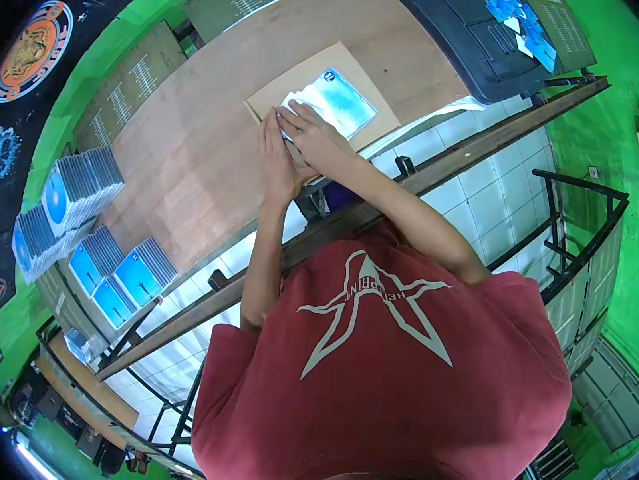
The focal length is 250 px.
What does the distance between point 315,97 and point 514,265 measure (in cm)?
188.7

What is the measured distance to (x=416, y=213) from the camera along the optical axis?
1.148 ft

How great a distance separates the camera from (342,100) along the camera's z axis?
0.377 m

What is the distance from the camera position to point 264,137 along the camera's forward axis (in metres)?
0.391

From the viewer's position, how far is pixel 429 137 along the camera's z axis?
3.796 ft

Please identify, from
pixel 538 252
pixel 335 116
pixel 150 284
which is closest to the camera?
pixel 335 116

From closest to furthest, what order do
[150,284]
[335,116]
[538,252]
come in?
[335,116] → [150,284] → [538,252]

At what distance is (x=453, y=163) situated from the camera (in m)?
0.465

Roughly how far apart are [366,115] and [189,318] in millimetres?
655

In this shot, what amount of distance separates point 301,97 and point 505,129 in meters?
0.480

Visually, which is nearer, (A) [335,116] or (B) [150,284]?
(A) [335,116]

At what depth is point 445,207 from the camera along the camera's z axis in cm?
140.6

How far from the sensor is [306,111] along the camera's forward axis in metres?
0.360

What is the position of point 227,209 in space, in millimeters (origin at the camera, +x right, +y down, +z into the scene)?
(-200, -67, 505)

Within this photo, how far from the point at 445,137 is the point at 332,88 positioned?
108.6 cm

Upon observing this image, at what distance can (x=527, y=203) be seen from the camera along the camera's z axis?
131.0 cm

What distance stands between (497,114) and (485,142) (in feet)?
3.783

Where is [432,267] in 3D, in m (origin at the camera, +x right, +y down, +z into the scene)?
(0.160, 0.038, 0.323)

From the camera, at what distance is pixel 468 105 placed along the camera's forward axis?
430 mm

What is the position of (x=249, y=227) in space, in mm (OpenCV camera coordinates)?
(-153, -27, 519)

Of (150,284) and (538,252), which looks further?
(538,252)

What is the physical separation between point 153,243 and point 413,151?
123.6 cm
